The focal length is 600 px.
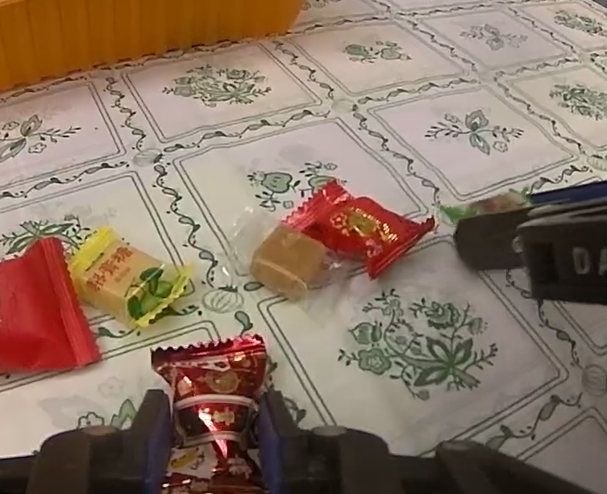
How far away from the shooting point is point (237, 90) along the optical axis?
0.969ft

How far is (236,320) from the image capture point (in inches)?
7.69

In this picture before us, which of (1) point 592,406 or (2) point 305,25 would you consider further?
(2) point 305,25

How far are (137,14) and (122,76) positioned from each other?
0.115 ft

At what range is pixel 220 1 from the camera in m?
0.30

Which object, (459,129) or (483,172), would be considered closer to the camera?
(483,172)

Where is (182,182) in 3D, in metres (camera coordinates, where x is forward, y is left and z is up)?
(0.242, 0.049, 0.026)

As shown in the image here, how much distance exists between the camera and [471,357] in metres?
0.19

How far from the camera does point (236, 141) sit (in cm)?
26.5

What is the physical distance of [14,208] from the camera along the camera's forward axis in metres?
0.23

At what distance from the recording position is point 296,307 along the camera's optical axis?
0.659 ft

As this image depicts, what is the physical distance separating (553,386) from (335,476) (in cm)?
12.2

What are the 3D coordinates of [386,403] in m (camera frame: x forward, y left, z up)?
(0.178, -0.026, -0.047)

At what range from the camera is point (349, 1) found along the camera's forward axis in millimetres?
392

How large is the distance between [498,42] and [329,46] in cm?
11.9

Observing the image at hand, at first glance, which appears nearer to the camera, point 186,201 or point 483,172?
point 186,201

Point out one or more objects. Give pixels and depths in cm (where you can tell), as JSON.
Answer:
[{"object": "clear-wrapped toffee", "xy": [290, 256]}, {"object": "small red candy", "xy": [358, 228], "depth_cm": 20.6}, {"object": "yellow candy", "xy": [133, 284], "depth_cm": 18.8}, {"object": "dark red foil candy", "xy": [214, 407], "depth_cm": 14.8}]

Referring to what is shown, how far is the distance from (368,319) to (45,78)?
0.22 m
